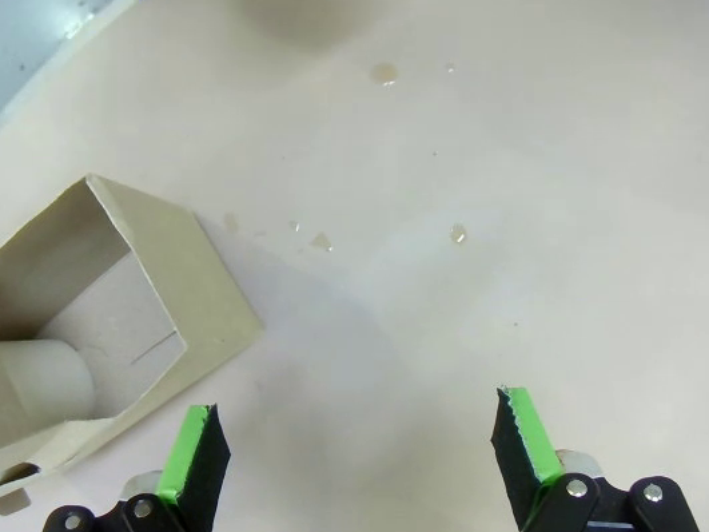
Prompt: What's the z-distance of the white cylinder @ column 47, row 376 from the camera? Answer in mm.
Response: 220 millimetres

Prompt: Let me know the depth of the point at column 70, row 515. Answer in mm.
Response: 85 millimetres

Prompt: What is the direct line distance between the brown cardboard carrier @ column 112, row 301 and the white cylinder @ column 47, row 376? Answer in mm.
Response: 61 millimetres

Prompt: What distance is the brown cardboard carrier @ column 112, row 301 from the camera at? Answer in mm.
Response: 262 millimetres

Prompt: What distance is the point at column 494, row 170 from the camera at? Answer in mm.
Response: 242 millimetres

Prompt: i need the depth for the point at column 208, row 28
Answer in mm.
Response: 272 millimetres

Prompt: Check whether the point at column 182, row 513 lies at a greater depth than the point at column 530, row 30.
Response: no

